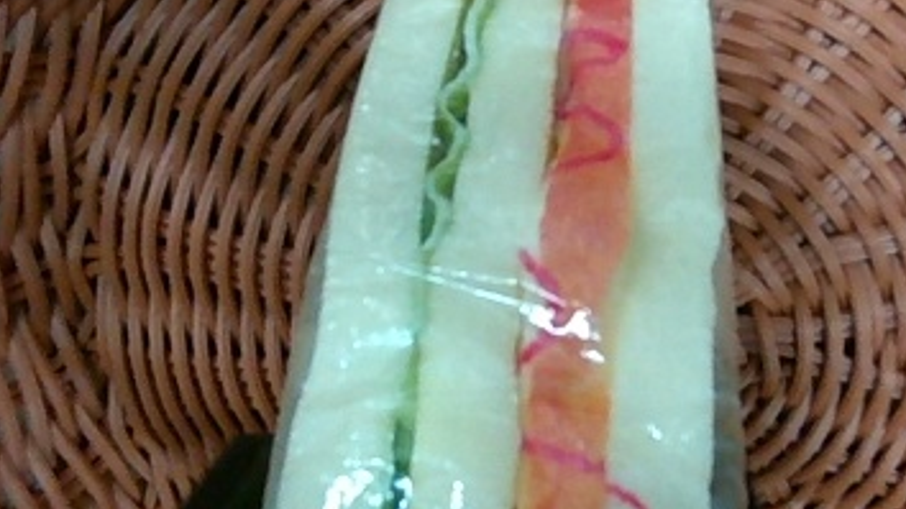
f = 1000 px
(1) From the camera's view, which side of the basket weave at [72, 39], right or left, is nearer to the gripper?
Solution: right
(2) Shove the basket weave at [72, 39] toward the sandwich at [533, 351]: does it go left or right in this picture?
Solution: right
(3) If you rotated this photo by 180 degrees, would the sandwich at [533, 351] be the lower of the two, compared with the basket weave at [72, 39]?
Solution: no
